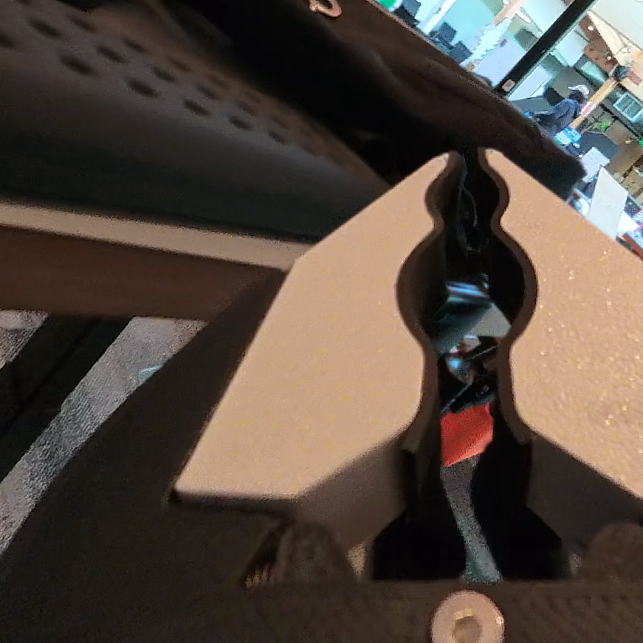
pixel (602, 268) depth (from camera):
87 mm.
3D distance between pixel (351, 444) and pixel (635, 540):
32 mm.
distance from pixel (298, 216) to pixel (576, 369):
191 mm.
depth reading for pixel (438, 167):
117 mm.
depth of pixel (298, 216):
253 mm.
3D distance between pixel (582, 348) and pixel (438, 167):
56 mm.
